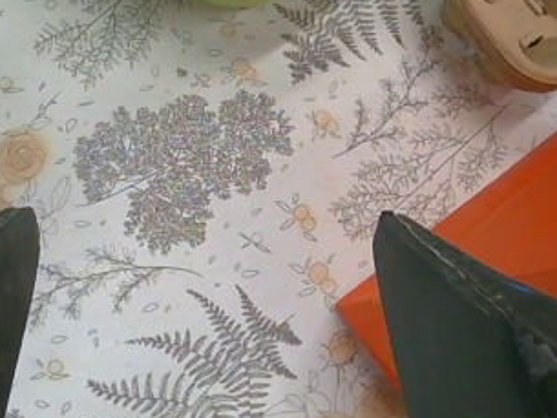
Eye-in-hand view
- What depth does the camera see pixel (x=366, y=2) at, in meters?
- The depth of pixel (x=366, y=2) is 0.467 m.
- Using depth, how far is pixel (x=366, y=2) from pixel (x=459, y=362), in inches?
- A string stretched from pixel (x=366, y=2) to pixel (x=459, y=362) would measure 15.5 in.
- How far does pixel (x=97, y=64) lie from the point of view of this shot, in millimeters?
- Pixel (x=97, y=64) lies at roughly 406 mm from the camera.
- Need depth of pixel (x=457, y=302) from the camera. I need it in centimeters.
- Looking through the camera, pixel (x=457, y=302) is about 10.7 cm away.
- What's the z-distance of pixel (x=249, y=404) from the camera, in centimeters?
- Along the camera's viewing axis, pixel (x=249, y=404) is 40.5 cm out.
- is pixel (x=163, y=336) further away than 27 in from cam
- Nope.
